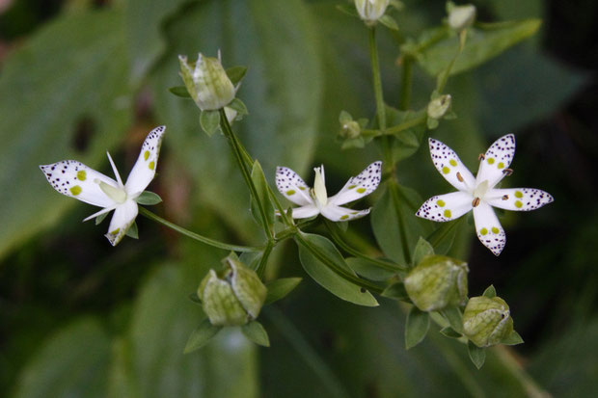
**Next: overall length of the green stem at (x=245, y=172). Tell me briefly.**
0.8 inches or so.

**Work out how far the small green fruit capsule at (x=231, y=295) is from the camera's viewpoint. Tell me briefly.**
About 5.2 inches.

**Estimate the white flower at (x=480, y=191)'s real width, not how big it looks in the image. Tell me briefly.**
Best guess: 0.7 inches.

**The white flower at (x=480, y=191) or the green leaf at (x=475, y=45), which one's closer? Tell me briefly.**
The white flower, I think.

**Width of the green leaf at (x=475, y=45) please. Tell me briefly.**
I'd put it at 0.3 inches.

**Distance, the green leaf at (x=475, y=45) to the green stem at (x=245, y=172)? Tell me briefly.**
They're about 2.6 inches apart.

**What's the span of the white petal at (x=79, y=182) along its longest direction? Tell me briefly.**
My estimate is 0.5 inches.

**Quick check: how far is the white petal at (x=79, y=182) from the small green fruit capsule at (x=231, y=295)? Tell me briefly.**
Around 1.3 inches.

